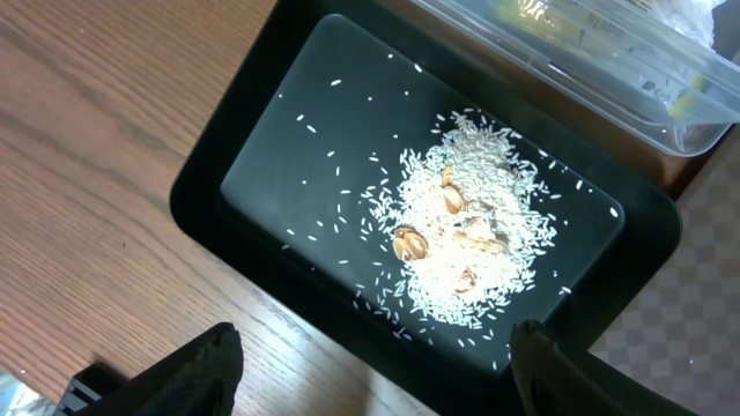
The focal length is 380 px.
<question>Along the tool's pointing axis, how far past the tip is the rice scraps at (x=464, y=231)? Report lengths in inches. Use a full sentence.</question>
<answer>The remaining forward travel before the fingers are even with the rice scraps at (x=464, y=231) is 5.9 inches.</answer>
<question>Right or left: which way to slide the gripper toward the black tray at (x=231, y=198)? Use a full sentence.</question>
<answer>With the gripper as reference, the black tray at (x=231, y=198) sits to the left.</answer>
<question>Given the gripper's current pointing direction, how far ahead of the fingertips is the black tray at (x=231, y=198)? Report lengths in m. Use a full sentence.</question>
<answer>Measured along the approach axis, the fingertips are short of the black tray at (x=231, y=198) by 0.186 metres.</answer>
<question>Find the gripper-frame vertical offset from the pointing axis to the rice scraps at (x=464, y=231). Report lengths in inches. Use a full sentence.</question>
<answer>The up/down move of the end effector in its own frame that lines it up with the rice scraps at (x=464, y=231) is 2.1 inches down.</answer>
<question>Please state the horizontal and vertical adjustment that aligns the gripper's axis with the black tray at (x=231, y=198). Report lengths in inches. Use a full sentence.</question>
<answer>Aligning the claw with the black tray at (x=231, y=198) in the gripper frame takes 4.2 inches left and 1.8 inches down.</answer>
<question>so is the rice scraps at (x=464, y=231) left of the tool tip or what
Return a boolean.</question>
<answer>false</answer>
